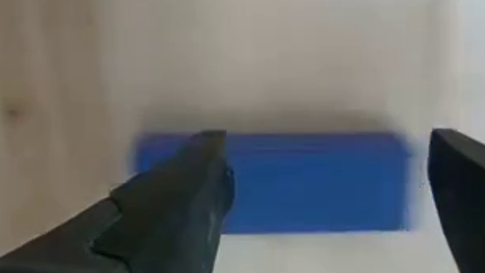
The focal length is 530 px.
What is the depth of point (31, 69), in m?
0.139
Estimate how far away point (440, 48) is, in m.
0.147
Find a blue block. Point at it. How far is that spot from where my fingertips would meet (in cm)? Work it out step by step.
Where the fingertips would meet: at (338, 151), depth ~ 10.9 cm
Blue block: at (318, 180), depth ~ 14.1 cm
Ahead = object depth - fingertip depth = 14.1 - 10.9 = 3.2 cm
Right of the fingertips ~ -0.2 cm
Down from the fingertips ~ 1.3 cm
Straight-line distance = sqrt(ahead**2 + right**2 + down**2) = sqrt(3.2**2 + (-0.2)**2 + 1.3**2) = 3.5 cm
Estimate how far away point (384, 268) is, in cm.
16.4
